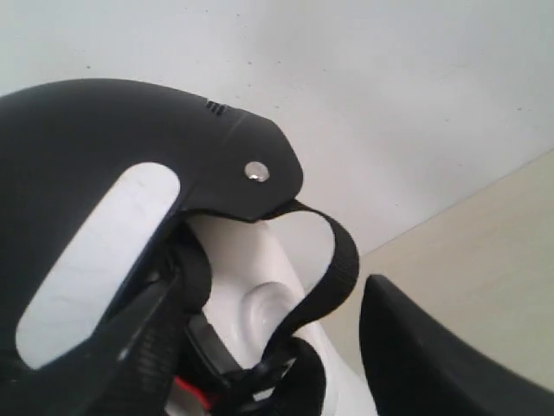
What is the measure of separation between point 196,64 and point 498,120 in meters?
0.392

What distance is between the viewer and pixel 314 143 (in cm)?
61.9

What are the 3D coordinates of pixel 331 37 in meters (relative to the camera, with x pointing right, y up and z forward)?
(0.066, 0.181, 0.502)

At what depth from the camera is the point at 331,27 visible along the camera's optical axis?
0.495 metres

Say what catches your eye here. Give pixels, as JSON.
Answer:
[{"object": "moulded ear", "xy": [260, 313]}, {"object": "black woven chin strap", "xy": [342, 251]}]

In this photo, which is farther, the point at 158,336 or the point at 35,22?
the point at 35,22

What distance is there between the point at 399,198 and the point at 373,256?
144mm

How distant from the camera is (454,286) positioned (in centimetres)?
50.8

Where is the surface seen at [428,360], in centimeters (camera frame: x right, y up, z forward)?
(2.7, -2.9, 7.5)

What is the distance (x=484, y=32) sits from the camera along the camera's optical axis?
0.452 metres

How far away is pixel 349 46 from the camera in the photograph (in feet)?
1.654

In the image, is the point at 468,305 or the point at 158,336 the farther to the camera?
the point at 468,305

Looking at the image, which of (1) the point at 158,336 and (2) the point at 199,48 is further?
(2) the point at 199,48

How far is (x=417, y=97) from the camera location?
1.720ft

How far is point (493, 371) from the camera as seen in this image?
0.072 m

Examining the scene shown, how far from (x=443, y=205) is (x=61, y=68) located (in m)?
0.585

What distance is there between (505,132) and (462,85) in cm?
8.4

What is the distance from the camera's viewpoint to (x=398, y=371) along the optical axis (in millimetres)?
89
